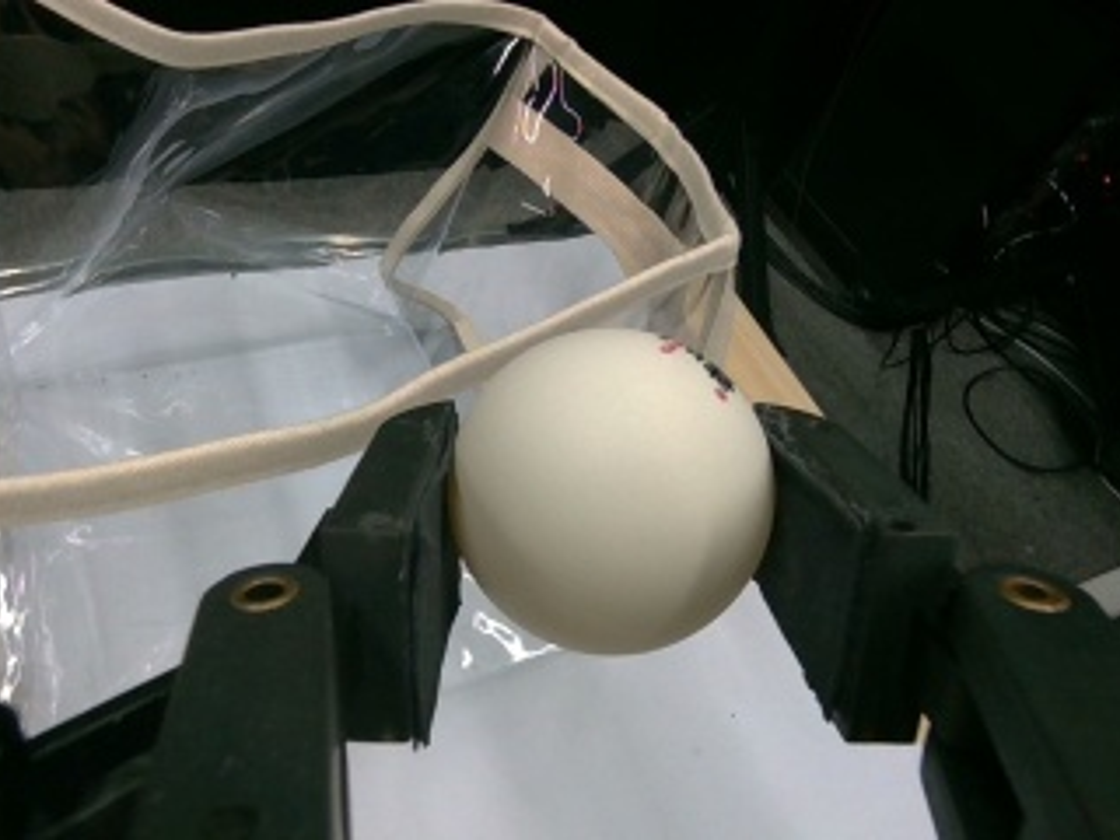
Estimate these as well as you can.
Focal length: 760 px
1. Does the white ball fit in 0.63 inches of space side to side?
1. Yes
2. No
2.
